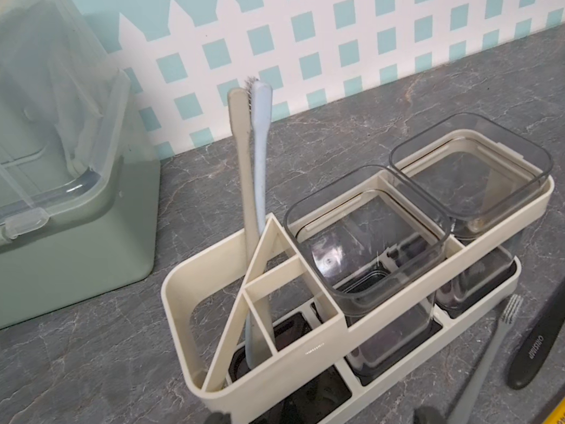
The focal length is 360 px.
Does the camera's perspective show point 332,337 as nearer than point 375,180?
Yes

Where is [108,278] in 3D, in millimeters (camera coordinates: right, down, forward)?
(-153, 57, 341)

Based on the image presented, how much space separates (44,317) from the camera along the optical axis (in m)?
0.364

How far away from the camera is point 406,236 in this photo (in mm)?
203

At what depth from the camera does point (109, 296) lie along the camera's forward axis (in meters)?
0.362

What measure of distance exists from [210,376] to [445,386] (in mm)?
164

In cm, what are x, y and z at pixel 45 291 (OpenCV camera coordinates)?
(-20.1, 6.5, 33.4)

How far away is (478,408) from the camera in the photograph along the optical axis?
0.709 ft

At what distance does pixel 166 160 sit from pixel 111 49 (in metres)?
0.134

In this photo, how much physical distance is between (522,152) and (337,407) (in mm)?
194

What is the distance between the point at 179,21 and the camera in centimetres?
46.4

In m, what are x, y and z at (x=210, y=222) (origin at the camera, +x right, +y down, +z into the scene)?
(-0.075, 0.012, 0.404)

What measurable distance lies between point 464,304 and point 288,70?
15.48 inches

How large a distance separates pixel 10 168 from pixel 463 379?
1.091ft

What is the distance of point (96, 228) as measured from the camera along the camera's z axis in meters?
0.298

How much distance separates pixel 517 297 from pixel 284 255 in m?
0.173

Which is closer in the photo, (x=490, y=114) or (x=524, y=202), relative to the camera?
(x=524, y=202)

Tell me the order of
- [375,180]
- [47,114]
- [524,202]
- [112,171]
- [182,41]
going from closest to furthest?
[524,202] < [375,180] < [47,114] < [112,171] < [182,41]

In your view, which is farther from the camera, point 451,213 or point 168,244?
point 168,244

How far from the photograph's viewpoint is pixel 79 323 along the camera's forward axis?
0.347 m

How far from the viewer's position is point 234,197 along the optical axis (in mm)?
425

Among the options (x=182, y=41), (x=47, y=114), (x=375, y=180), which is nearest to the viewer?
(x=375, y=180)

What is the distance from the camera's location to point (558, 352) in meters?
0.225
